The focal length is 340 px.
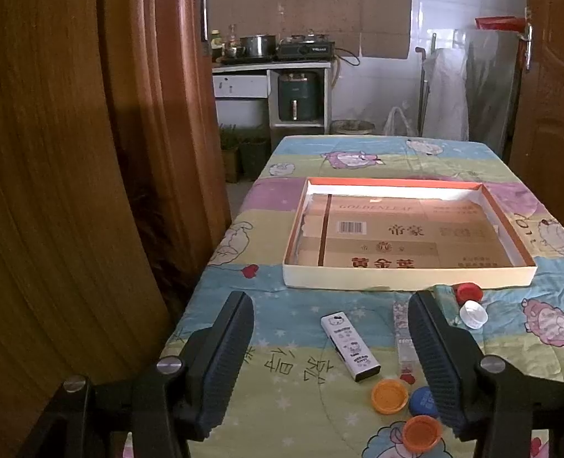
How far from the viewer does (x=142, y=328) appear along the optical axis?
0.310m

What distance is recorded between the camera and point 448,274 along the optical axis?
1.107ft

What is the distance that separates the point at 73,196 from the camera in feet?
0.718

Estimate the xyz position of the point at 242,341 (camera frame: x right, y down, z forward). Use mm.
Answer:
(-14, 37, 108)

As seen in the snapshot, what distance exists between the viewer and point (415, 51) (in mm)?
1940

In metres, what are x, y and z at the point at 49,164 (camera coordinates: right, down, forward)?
(-0.162, -0.040, 0.191)

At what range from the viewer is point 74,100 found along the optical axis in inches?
8.04

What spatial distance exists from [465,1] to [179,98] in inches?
91.30

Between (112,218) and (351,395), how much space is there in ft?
0.825

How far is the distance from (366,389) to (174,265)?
0.800 feet

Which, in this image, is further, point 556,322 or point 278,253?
point 278,253

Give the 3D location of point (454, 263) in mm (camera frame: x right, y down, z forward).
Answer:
(213, 45, 386)

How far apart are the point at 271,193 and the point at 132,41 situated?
13.93 inches

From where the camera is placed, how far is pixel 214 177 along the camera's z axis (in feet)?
1.498

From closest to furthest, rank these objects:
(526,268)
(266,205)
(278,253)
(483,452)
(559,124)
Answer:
(483,452), (526,268), (278,253), (266,205), (559,124)

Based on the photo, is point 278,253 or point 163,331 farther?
point 278,253

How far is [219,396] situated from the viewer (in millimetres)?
84

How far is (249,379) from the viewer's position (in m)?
0.284

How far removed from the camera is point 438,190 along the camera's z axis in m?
0.515

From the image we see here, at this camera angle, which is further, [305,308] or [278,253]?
[278,253]

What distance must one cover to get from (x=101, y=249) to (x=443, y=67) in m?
1.638

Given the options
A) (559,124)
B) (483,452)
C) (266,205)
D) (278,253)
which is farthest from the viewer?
(559,124)

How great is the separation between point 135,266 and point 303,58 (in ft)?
5.564
